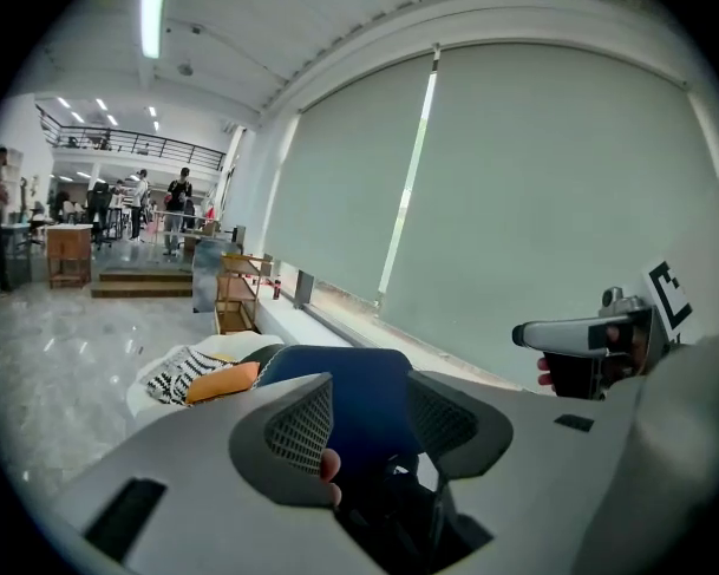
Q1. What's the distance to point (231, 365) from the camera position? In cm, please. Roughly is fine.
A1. 85

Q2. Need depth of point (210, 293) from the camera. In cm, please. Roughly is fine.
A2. 164

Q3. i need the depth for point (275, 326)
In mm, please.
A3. 1231

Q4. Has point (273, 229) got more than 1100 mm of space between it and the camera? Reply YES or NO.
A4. YES

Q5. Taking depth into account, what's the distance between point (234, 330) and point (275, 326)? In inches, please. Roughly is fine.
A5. 24

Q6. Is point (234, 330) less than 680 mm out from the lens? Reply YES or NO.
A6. NO

